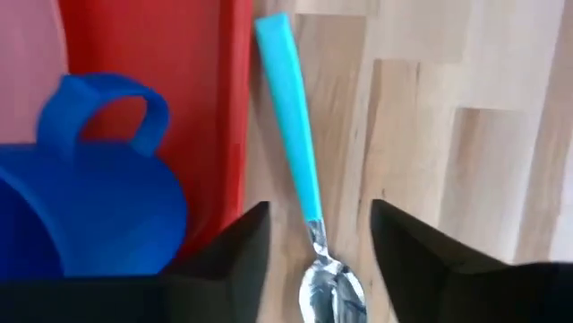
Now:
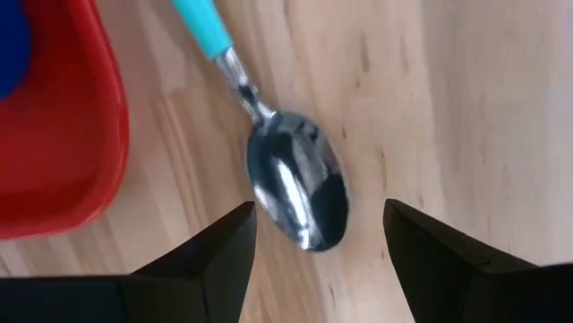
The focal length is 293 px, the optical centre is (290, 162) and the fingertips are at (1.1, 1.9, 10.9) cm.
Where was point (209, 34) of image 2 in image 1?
[309, 205]
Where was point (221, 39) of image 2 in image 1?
[316, 213]
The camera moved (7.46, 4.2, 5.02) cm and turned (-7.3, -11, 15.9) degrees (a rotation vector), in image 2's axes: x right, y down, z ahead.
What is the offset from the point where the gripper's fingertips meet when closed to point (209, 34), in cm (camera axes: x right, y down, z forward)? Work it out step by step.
Match in image 1: (309, 205)
Lens distortion: small
Without the rotation = (309, 205) rotated by (7.3, 11, -15.9) degrees = (372, 154)
Parallax in x = 372 - 209 = 163 px
Pixels from centre = 372 - 290 = 82 px
Depth = (focal length · move right - pixels from centre · move ahead) / parallax = (293 · 7.46 - 82 · 5.02) / 163 = (2185.78 - 411.64) / 163 = 1774.14 / 163 = 10.9 cm
Right of the camera = (x - centre x) · depth / focal length = (209 - 290) · 10.9 / 293 = -3.0 cm
Down from the camera = (y - centre y) · depth / focal length = (34 - 162) · 10.9 / 293 = -4.8 cm
From the fingertips = (right, down, depth) - fingertips = (-3.0, -4.8, 10.9) - (1.1, 1.9, 10.9) = (-4.1, -6.7, 0.0) cm
If I closed now, would that point be between the fingertips? no
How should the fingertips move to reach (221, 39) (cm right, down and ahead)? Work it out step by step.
Match in image 1: (316, 213)
Lens distortion: small
Without the rotation = (316, 213) rotated by (7.3, 11, -15.9) degrees = (381, 160)
Parallax in x = 381 - 221 = 160 px
Pixels from centre = 381 - 290 = 91 px
Depth = (focal length · move right - pixels from centre · move ahead) / parallax = (293 · 7.46 - 91 · 5.02) / 160 = (2185.78 - 456.82) / 160 = 1728.96 / 160 = 10.8 cm
Right of the camera = (x - centre x) · depth / focal length = (221 - 290) · 10.8 / 293 = -2.5 cm
Down from the camera = (y - centre y) · depth / focal length = (39 - 162) · 10.8 / 293 = -4.5 cm
From the fingertips = (right, down, depth) - fingertips = (-2.5, -4.5, 10.8) - (1.1, 1.9, 10.9) = (-3.6, -6.4, -0.1) cm
If I closed now, would that point be between the fingertips? no
